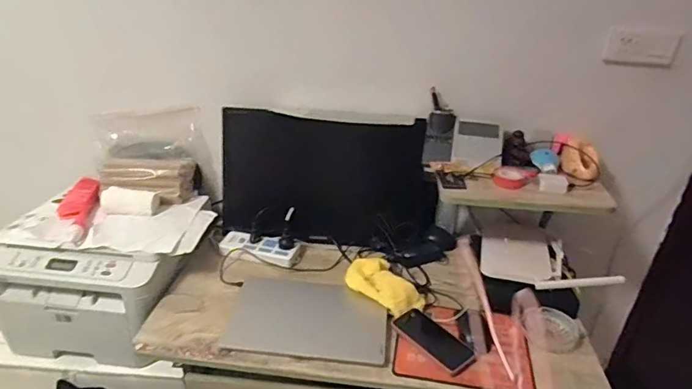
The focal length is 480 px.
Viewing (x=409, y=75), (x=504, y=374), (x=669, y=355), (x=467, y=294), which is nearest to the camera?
(x=504, y=374)

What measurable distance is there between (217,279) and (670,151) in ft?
3.485

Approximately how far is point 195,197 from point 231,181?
0.117 m

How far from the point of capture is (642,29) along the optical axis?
3.067ft

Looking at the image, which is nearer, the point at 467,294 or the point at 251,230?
the point at 467,294

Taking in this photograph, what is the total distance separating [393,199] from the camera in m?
1.192

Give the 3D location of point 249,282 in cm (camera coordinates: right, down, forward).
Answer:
(-20.6, 18.9, 102.2)

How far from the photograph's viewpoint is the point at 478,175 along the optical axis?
1.030 metres

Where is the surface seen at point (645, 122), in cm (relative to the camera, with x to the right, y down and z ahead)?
(66.7, -16.0, 106.3)

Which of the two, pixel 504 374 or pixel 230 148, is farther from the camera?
pixel 230 148

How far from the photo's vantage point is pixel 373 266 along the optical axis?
1.013m

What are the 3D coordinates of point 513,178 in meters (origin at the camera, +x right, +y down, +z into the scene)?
(0.353, -0.033, 1.007)

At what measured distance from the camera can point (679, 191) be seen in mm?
1137

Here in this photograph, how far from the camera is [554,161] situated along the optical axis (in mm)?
1039

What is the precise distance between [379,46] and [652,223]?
79.4cm

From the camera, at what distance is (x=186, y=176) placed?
1179 mm

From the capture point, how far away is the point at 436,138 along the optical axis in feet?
3.585

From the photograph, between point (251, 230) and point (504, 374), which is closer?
point (504, 374)

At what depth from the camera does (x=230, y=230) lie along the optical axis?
1.150m

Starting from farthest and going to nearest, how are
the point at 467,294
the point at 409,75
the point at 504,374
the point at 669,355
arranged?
1. the point at 669,355
2. the point at 409,75
3. the point at 467,294
4. the point at 504,374

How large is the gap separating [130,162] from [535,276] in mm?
954

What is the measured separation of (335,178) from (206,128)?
0.370 metres

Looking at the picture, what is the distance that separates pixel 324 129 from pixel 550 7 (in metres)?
0.553
